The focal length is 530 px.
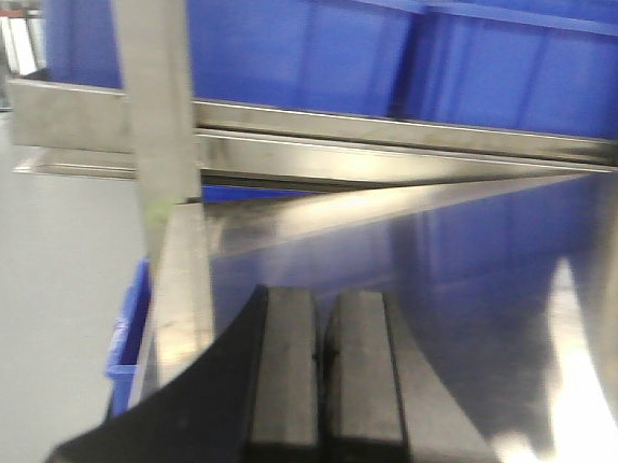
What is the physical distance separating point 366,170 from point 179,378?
57.2 centimetres

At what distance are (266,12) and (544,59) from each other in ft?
1.20

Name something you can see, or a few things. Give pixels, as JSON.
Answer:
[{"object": "worktop", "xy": [493, 297]}]

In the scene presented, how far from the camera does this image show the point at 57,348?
216.3 cm

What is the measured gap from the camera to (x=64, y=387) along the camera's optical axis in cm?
203.3

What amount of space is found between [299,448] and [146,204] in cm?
51.1

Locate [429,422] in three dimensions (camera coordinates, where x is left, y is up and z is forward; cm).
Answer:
(-1.7, -2.6, 7.5)

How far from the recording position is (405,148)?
65.6cm

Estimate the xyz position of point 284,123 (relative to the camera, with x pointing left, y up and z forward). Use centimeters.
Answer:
(2.8, 12.3, 59.9)

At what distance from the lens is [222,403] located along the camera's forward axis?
0.247 feet

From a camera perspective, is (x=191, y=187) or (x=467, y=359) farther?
(x=191, y=187)

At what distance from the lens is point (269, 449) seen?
7.0 cm

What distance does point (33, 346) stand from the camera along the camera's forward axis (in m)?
2.18

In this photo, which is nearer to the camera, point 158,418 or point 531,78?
point 158,418

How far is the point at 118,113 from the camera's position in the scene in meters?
0.56

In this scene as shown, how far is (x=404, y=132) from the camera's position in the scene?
64.7 cm

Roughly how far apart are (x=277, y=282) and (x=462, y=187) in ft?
0.86

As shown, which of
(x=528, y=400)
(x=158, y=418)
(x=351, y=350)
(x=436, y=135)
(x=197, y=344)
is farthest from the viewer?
(x=436, y=135)
